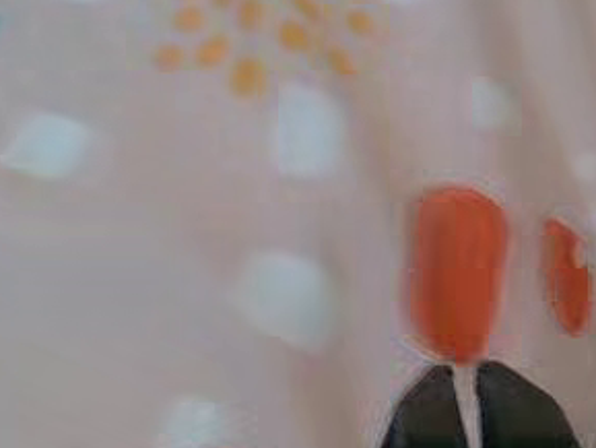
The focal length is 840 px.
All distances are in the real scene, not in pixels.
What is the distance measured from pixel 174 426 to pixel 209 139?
2.22 inches

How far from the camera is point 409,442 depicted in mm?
82

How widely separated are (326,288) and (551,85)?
7.3 cm

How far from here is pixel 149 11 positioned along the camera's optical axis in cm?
18.3

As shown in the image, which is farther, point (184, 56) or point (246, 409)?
point (184, 56)

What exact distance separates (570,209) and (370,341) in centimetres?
5.8

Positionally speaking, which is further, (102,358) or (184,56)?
(184,56)

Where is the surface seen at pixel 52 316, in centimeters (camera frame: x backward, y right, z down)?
(-15.0, -4.2, 1.6)

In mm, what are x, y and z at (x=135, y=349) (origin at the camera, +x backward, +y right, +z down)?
(-145, -27, 22)

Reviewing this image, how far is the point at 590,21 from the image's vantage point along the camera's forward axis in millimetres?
193

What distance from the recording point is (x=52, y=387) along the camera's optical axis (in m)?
0.143

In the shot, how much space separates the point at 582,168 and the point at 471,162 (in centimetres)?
3.1

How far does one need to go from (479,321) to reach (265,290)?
42mm

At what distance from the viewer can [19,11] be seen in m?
0.192

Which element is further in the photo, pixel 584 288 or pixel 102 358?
pixel 584 288

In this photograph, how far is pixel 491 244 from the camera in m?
0.164

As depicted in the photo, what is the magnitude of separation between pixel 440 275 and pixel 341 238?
2.1 centimetres

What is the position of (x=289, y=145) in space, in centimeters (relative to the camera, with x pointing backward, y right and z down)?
(-16.3, -0.1, -1.5)

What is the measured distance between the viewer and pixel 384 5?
177mm

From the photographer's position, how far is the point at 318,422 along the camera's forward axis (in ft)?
0.461

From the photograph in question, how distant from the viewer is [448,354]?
154 millimetres
